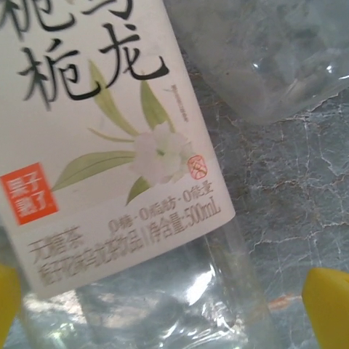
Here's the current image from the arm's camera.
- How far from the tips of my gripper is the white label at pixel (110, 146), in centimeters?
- 5.0 cm from the fingertips.
